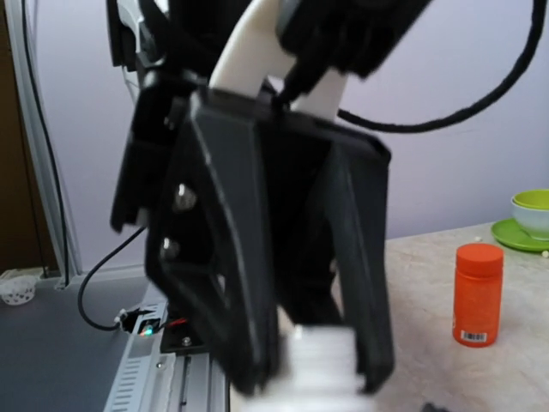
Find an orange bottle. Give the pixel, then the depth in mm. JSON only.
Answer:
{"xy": [478, 294], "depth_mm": 430}

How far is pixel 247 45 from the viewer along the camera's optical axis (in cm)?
15.2

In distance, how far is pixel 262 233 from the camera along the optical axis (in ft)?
0.355

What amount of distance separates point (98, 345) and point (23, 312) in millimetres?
203

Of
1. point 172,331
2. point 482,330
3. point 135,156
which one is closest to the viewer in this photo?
point 135,156

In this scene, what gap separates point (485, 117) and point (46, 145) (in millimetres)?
823

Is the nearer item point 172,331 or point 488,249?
point 488,249

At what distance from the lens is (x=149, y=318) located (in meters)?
0.605

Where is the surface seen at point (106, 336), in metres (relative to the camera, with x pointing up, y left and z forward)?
(-0.177, 0.223, 0.563)

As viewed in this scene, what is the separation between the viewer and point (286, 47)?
5.20 inches

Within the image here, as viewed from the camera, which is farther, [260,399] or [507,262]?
[507,262]

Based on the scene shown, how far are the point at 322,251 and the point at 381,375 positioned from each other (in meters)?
0.059

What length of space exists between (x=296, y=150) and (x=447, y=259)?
607mm

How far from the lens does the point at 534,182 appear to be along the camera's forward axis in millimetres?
855

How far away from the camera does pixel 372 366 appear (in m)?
0.102

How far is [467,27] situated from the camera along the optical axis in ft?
2.465

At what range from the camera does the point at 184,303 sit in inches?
5.10

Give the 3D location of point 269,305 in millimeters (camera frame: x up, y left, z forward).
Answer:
(-23, 0, 98)
